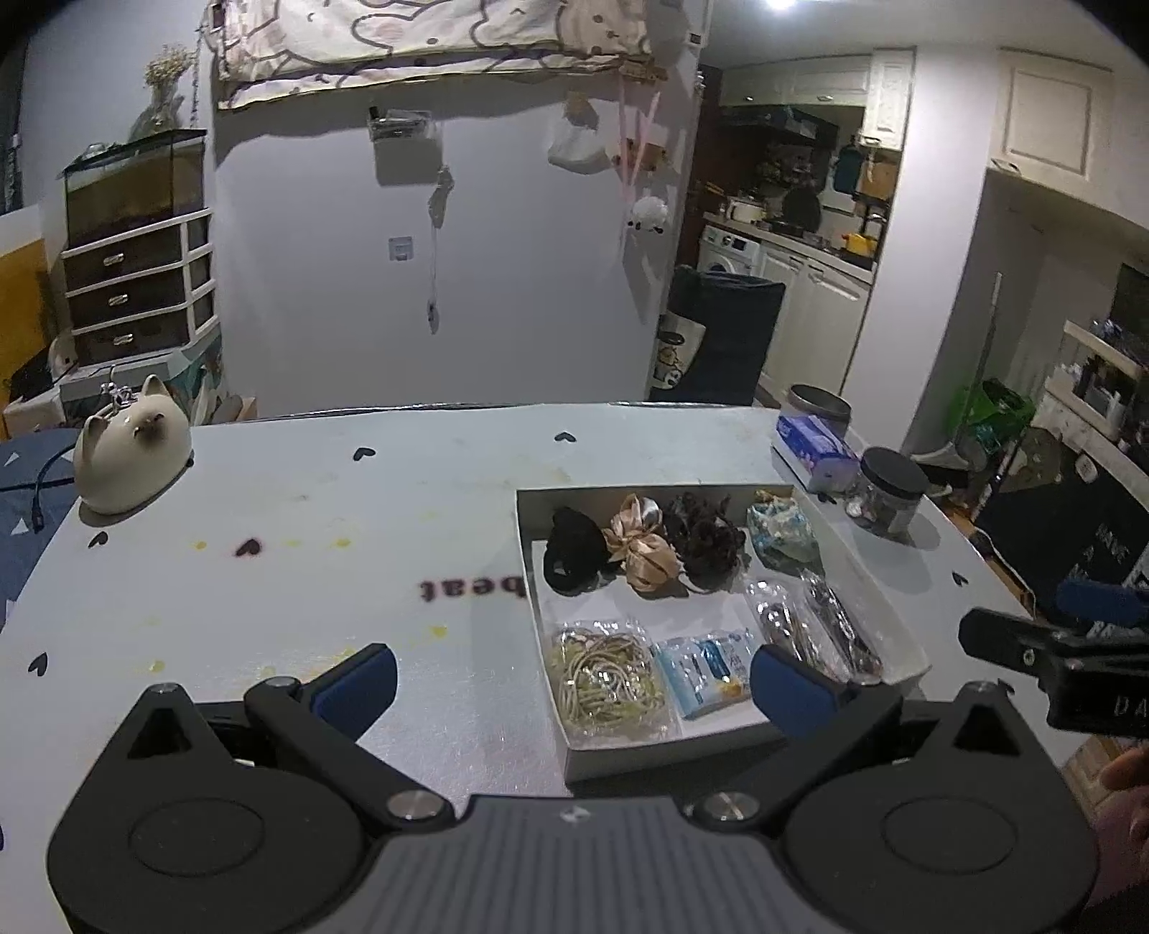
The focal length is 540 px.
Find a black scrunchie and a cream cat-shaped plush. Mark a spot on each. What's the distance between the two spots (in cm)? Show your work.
Black scrunchie: at (576, 556), depth ≈ 47.0 cm
Cream cat-shaped plush: at (129, 455), depth ≈ 45.0 cm
Difference in the image plane ≈ 51.7 cm
Depth difference = 47.0 - 45.0 = 2.0 cm
Total distance = sqrt(difference in the image plane^2 + depth difference^2) = sqrt(51.7^2 + 2.0^2) = 51.7 cm
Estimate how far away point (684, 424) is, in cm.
76.3
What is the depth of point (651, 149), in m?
1.021
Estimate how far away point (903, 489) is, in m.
0.551
